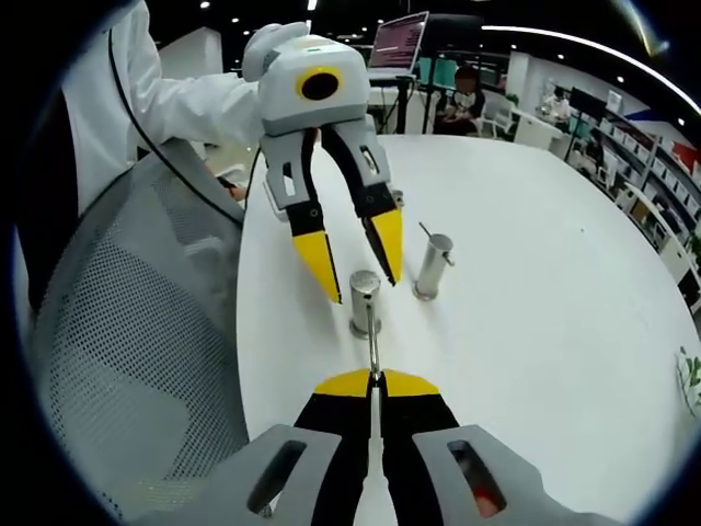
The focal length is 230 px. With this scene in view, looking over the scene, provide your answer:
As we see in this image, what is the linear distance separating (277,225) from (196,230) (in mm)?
110

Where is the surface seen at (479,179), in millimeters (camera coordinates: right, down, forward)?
(229, -179, 401)

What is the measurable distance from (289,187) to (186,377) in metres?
0.185

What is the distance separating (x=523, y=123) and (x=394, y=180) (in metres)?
3.277

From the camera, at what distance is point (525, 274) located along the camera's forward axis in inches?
9.31

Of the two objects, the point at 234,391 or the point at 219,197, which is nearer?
the point at 234,391

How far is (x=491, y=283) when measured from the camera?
0.747 feet

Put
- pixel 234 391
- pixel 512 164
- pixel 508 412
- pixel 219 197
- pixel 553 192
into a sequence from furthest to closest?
1. pixel 512 164
2. pixel 553 192
3. pixel 219 197
4. pixel 234 391
5. pixel 508 412

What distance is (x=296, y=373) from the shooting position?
16.7 centimetres

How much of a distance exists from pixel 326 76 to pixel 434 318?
205 millimetres

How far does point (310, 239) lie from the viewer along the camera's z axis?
0.141 metres

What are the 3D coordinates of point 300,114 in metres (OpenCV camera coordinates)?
(-0.042, -0.101, 0.124)

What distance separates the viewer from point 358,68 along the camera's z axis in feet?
0.328

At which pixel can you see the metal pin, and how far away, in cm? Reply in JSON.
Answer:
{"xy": [364, 304], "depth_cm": 15.2}

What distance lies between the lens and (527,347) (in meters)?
0.175

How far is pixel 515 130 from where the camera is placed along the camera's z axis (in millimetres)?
2307

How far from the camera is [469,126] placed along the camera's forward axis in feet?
5.950

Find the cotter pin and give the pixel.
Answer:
(372,349)

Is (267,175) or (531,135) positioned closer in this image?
(267,175)
